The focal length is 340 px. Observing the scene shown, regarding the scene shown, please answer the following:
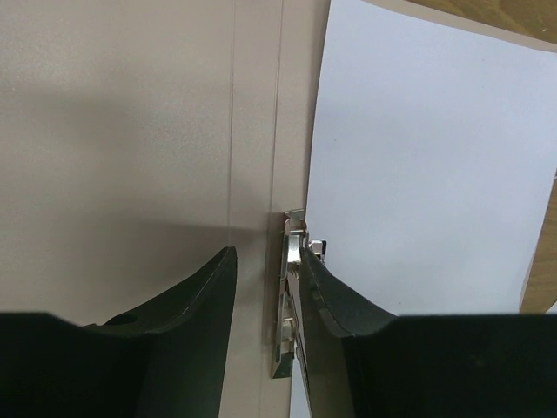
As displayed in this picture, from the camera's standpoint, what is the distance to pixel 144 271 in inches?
5.78

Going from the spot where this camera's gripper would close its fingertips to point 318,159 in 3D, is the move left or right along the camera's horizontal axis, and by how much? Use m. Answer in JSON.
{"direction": "right", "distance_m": 0.025}

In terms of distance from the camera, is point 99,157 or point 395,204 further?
point 395,204

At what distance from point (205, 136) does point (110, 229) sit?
5.4cm

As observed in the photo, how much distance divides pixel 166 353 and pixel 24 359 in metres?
0.029

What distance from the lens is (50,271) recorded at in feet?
0.432

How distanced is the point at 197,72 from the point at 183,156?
0.034 m

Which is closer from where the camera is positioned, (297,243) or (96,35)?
(96,35)

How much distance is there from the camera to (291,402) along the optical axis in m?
0.202

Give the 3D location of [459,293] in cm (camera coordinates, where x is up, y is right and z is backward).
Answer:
(-5.8, 12.9, -24.4)

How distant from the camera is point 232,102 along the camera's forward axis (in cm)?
14.5

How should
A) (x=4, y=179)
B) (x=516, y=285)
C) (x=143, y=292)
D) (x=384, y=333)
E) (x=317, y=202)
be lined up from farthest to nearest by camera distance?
(x=516, y=285), (x=317, y=202), (x=143, y=292), (x=4, y=179), (x=384, y=333)

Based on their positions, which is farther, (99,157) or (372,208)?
(372,208)

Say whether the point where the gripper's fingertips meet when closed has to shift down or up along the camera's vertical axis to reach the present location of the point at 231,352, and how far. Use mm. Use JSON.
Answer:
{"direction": "down", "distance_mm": 53}

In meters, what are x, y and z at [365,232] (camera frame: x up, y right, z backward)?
(-0.011, 0.048, -0.193)

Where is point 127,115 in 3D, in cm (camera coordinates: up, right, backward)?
(3.7, -5.9, -12.9)

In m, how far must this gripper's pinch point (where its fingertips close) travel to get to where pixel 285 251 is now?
0.019

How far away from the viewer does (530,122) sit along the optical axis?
0.756 ft

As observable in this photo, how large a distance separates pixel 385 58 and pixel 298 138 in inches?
2.43

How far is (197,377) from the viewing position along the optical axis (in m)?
0.079

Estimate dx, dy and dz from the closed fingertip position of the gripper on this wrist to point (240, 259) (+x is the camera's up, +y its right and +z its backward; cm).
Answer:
(-0.3, -1.3, -1.5)

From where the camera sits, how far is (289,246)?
16.5 cm

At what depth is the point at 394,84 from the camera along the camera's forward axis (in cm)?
17.7

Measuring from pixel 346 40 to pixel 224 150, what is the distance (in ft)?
0.257

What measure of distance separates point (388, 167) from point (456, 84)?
0.212 ft

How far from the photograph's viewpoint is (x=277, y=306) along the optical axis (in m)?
0.180

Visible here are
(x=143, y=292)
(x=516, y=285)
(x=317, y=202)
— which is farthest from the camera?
(x=516, y=285)
